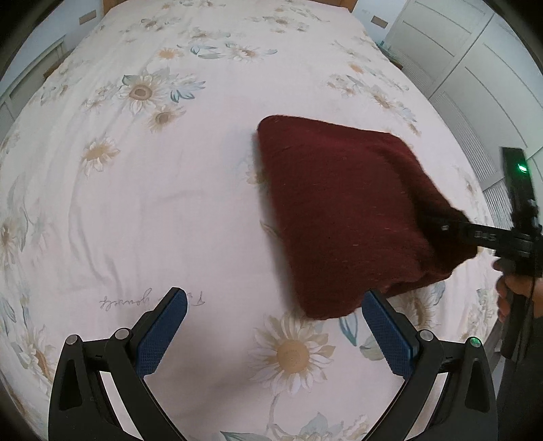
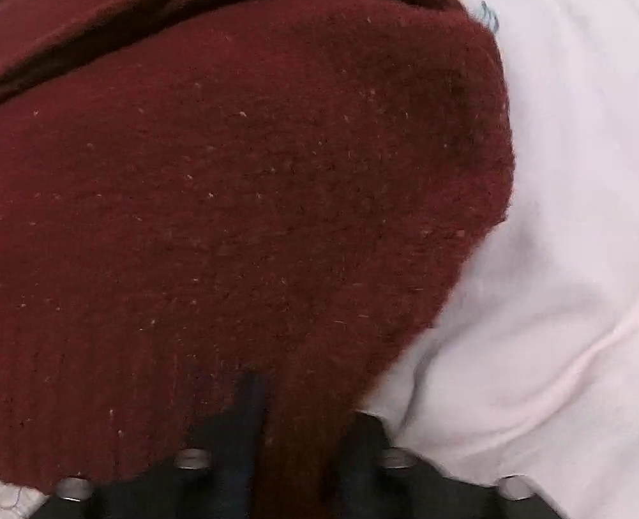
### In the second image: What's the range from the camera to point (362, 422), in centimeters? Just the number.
9.3

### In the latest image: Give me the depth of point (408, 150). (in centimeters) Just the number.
12.4

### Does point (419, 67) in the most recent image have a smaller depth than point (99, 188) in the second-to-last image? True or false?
True.

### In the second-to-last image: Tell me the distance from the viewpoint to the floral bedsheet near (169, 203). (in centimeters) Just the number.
21.9

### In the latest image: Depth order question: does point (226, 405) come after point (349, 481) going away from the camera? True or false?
True.

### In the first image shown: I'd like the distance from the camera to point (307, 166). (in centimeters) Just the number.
21.5

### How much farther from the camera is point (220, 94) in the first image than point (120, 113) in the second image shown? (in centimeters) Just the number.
15.2

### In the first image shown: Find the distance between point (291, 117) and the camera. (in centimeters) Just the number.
25.9

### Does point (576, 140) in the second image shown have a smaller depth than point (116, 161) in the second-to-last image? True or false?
True.

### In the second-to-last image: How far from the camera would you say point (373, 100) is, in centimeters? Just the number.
41.7

